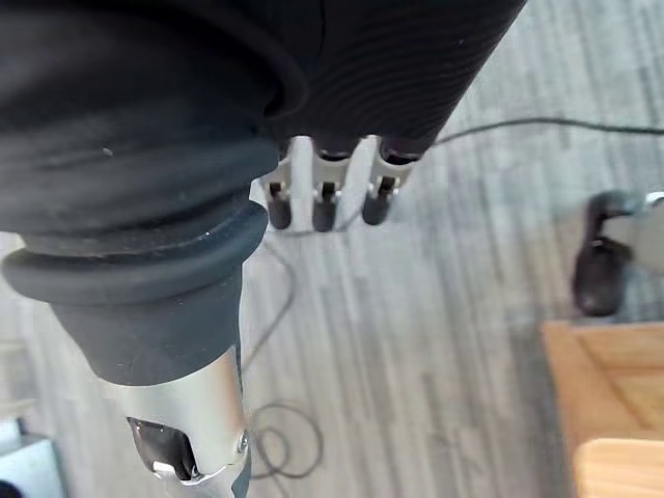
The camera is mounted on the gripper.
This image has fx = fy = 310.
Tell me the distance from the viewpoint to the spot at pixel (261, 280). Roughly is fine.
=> Its depth is about 0.85 m.
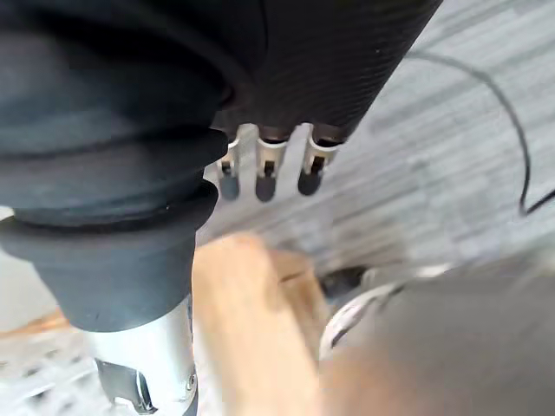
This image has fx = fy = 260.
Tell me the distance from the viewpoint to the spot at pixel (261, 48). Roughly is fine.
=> Its depth is about 0.05 m.
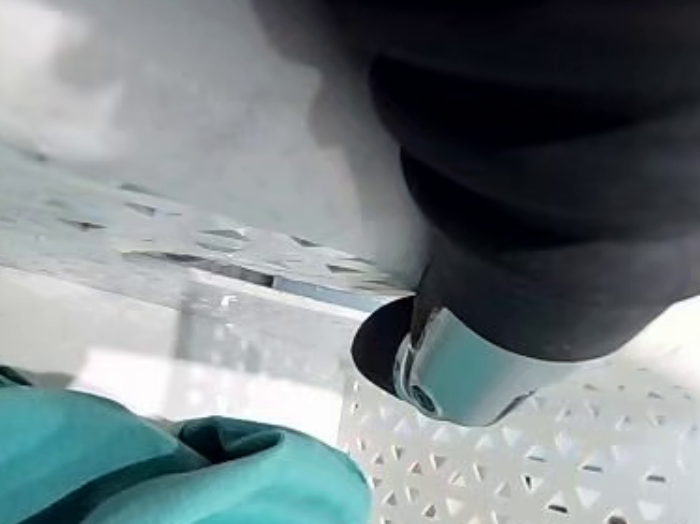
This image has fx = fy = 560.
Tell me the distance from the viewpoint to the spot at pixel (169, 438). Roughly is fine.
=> Its depth is about 0.14 m.
